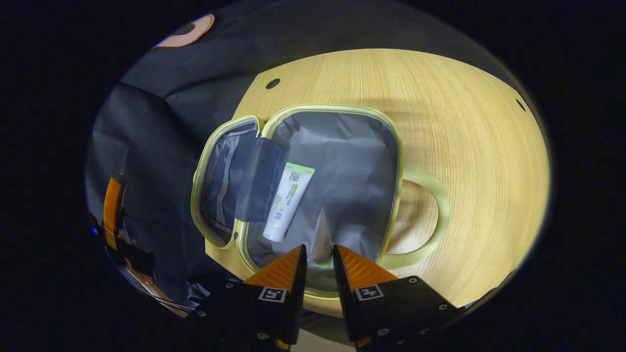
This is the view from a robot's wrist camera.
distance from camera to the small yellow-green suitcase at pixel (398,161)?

about 15.4 cm

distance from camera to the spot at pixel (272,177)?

about 26.4 cm

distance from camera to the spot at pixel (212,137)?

about 32.2 cm

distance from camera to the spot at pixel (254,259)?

about 21.8 cm

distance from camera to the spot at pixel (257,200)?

about 23.7 cm

